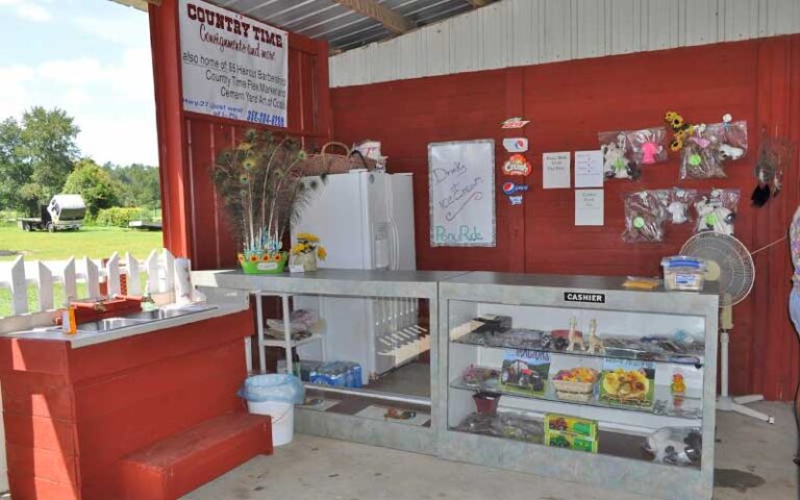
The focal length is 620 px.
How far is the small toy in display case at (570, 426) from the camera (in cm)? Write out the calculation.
Endpoints: (543, 423), (598, 427)
True span: about 31.6 cm
Span in the image = sqrt((598 - 543)^2 + (427 - 423)^2) = 55 px
Distance from the camera = focal length * true span / span in the image = 620 * 31.6 / 55 = 356.2 cm
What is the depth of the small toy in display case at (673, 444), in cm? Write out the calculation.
Endpoints: (644, 445), (701, 445)
True span: about 31.2 cm
Span in the image = 701 - 644 = 57 px
Distance from the camera = focal length * true span / span in the image = 620 * 31.2 / 57 = 339.4 cm
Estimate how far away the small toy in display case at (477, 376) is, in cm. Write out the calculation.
Endpoints: (462, 374), (498, 380)
True span: about 23.6 cm
Span in the image = sqrt((498 - 462)^2 + (380 - 374)^2) = 36 px
Distance from the camera = focal length * true span / span in the image = 620 * 23.6 / 36 = 406.4 cm
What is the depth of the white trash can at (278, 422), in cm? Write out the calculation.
Endpoints: (248, 409), (294, 409)
True span: about 31.0 cm
Span in the image = 294 - 248 = 46 px
Distance from the camera = focal length * true span / span in the image = 620 * 31.0 / 46 = 417.8 cm
